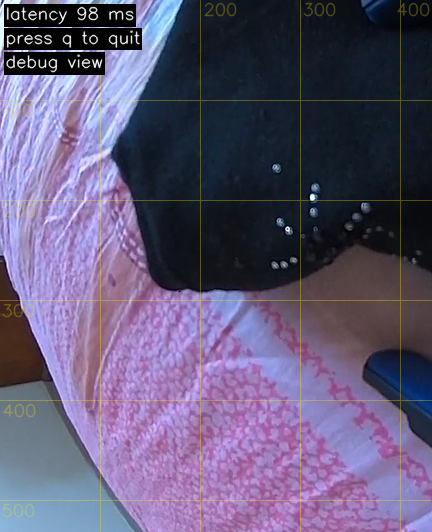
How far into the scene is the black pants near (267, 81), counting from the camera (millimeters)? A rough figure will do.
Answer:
Roughly 96 mm
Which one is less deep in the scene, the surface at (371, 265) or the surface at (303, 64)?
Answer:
The surface at (303, 64)
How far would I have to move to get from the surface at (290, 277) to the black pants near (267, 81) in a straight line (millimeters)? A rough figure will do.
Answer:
Roughly 52 mm
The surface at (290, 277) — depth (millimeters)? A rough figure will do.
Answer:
Roughly 98 mm
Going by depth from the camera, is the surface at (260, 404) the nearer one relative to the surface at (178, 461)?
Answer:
Yep
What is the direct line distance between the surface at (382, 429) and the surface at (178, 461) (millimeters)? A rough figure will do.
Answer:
Roughly 118 mm
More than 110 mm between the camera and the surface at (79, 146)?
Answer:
Yep
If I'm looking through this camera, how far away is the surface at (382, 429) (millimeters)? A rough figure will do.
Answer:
Roughly 113 mm
